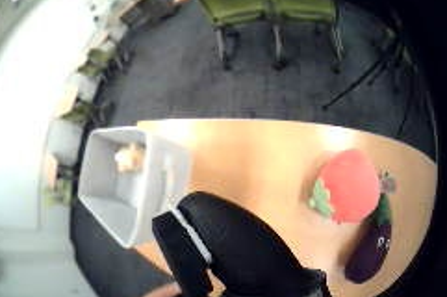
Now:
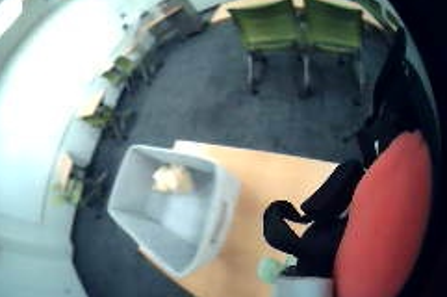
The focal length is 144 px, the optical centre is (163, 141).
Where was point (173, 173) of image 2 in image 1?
[129, 152]
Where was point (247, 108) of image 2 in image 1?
[221, 85]
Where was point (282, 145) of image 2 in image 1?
[257, 116]
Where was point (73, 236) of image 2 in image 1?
[72, 236]
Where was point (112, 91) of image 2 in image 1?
[88, 85]
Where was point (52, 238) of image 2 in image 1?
[53, 241]
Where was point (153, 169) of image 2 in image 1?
[114, 152]
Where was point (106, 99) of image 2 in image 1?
[83, 94]
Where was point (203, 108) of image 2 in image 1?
[177, 90]
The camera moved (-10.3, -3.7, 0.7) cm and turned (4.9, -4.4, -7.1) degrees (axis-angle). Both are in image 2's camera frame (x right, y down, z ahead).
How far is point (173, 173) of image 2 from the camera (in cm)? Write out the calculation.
Match in image 1: (129, 152)
Lens distortion: small
With the camera's turn undone = (129, 152) rotated by (-4.9, 4.4, 7.1) degrees = (138, 161)
Disparity in x = 138 − 173 = -35 px
Pixels from centre = 138 − 163 = -25 px
Depth = (focal length × move right − pixels from centre × move ahead) / disparity = (144 × (-10.3) − (-25) × 0.7) / (-35) = (-1483.2 − (-17.5)) / (-35) = -1465.7 / (-35) = 41.9 cm
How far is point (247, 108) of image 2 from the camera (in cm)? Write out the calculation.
Match in image 1: (221, 85)
Lens distortion: too large to triangulate
Estimated depth ≈ 120.3 cm
